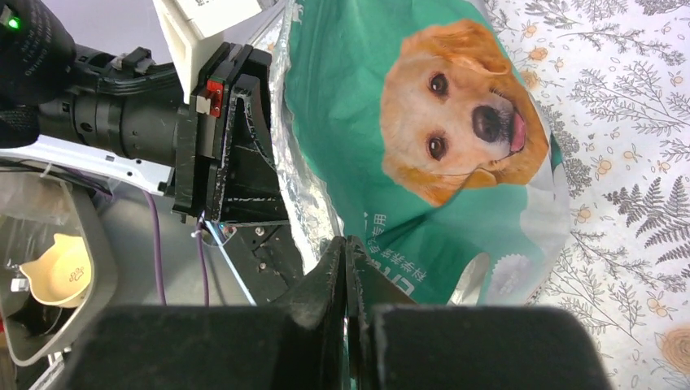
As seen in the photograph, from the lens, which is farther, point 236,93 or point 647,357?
point 647,357

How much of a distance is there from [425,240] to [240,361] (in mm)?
178

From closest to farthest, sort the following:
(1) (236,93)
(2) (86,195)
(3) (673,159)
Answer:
(1) (236,93) < (3) (673,159) < (2) (86,195)

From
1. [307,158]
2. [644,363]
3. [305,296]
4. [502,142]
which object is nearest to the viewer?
[305,296]

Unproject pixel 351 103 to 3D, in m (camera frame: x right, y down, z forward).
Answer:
(0.001, -0.051, 0.187)

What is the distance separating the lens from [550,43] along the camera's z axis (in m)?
0.446

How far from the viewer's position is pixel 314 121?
0.565 ft

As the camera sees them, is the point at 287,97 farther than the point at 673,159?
No

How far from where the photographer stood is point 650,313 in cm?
35.0

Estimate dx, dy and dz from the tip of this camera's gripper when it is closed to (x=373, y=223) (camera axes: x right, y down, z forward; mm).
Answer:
(14, -5, 37)

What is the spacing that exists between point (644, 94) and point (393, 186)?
1.264ft

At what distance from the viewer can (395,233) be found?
19.2 centimetres

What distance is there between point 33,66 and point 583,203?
1.560 ft

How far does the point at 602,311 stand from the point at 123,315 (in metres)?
0.453

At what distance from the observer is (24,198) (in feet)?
2.183

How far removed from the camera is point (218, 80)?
0.178 metres

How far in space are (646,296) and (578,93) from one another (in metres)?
0.237

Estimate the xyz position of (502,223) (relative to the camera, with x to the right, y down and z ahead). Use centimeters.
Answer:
(9.6, 1.5, 21.9)

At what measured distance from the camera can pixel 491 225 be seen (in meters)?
0.217

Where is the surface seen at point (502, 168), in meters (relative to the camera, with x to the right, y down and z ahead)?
(0.093, -0.018, 0.212)

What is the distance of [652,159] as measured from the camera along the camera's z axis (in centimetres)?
37.6

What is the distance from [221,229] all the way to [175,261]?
11.0 centimetres

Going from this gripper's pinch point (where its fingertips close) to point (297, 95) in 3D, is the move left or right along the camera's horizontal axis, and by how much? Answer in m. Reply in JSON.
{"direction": "left", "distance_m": 0.023}

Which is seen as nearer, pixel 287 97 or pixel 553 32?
pixel 287 97

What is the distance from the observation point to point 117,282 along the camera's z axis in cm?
66.7

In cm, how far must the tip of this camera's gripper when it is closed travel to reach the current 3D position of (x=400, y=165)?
6.4

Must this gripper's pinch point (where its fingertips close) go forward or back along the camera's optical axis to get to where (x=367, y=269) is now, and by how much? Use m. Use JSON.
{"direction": "back", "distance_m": 0.047}
